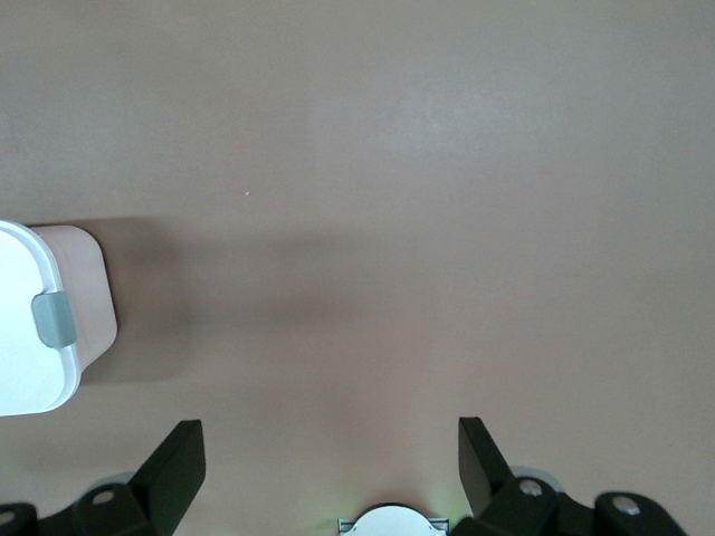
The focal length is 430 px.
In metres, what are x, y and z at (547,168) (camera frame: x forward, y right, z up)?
(0.583, 0.254, 0.138)

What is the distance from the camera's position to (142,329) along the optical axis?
65.6cm

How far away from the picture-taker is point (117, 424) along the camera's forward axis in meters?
0.70

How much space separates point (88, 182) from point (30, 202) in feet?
0.31

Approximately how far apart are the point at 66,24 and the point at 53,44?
3.2 cm

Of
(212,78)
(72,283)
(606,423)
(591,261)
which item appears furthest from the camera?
(606,423)

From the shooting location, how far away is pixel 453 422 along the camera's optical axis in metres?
0.68

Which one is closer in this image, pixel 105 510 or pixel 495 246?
pixel 105 510

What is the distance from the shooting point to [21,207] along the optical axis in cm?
61.7

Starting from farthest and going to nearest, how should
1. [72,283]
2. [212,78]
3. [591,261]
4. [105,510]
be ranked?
[591,261]
[212,78]
[72,283]
[105,510]

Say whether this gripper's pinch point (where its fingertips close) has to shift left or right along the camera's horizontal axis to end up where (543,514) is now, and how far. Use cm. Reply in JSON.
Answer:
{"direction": "right", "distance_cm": 5.1}

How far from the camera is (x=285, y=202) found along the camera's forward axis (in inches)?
23.81

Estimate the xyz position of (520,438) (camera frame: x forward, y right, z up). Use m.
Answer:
(0.677, 0.252, -0.266)

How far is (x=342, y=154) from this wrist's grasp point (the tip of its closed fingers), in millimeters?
476

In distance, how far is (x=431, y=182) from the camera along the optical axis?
23.30 inches

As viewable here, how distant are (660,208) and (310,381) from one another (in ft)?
1.84

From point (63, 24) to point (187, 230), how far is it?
30.6 cm

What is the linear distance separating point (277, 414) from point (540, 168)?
534 millimetres

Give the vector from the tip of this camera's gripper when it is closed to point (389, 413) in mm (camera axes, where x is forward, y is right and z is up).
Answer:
(511, 56, -165)

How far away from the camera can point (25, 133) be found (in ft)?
1.95

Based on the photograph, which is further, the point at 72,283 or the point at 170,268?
the point at 170,268

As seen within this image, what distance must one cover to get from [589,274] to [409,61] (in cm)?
38.5

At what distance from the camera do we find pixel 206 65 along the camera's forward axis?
0.57 meters

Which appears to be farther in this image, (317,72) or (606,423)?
(606,423)

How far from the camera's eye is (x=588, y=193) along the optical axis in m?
0.59

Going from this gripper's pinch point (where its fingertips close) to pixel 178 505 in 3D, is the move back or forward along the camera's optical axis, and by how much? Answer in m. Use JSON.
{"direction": "back", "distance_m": 0.035}

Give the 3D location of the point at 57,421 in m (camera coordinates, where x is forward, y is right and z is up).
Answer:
(0.699, -0.494, -0.248)
